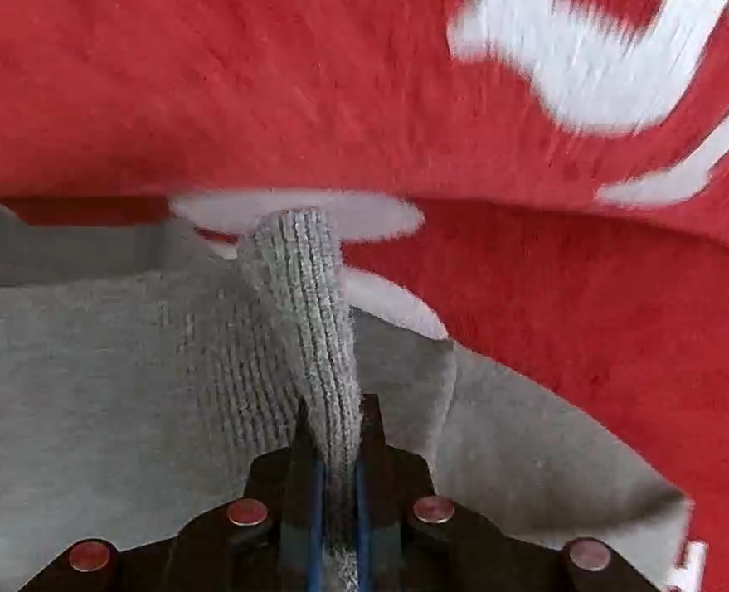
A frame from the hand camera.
Is it the case that pixel (x=95, y=195) lies farther from the camera than pixel (x=17, y=380)? Answer yes or no.
yes

Pixel (x=582, y=350) is how far from pixel (x=230, y=311)? Tell me briefly.
Estimated: 12.6 cm.

From the camera, how far is pixel (x=281, y=549)? Tell me briefly.
7.0 cm, roughly.

What's the distance to pixel (x=582, y=350) from the camera position? Tell me briefly.
Approximately 17.8 cm.

Tell me how far into the scene pixel (x=664, y=573) sits, measured from the camera. Tell me briefly.
Somewhere near 13.3 cm.

Length of the straight line joining pixel (x=664, y=573) and pixel (x=17, y=380)? Tell me briefly.
~23.9 cm

Quick one: depth of pixel (x=230, y=311)? Tell me briefly.
It's about 15.4 cm away.

